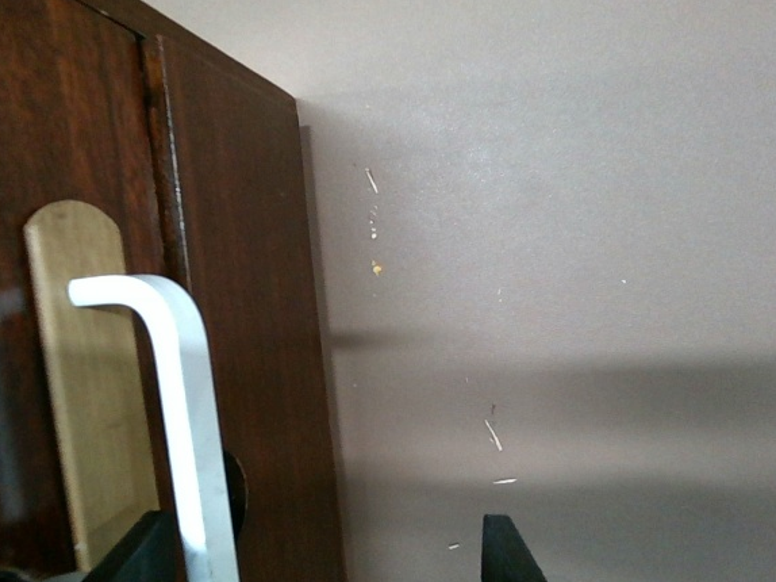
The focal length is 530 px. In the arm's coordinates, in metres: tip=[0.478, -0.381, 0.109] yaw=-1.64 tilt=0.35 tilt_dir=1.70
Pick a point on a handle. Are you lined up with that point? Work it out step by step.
Handle: pixel (171, 316)
Going straight down, the gripper lands at: (418, 413)
Error right in the picture ≈ -0.025 m
Error up in the picture ≈ 0.070 m
Picture right, in the arm's axes = (cos(yaw), sin(yaw)) = (cos(-1.64), sin(-1.64)) = (-0.069, -0.998)
Picture up, in the arm's axes = (-sin(yaw), cos(yaw)) = (0.998, -0.069)
Move = error right * picture right + error up * picture up = -0.025 * (-0.069, -0.998) + 0.070 * (0.998, -0.069) = (0.072, 0.020) m
Goal = tip + move = (0.478, -0.381) + (0.072, 0.020) = (0.550, -0.361) m
Length of the move = sqrt(0.072^2 + 0.020^2) = 0.075 m
Lined up (within 0.02 m)? 0.075 >= 0.02, so no
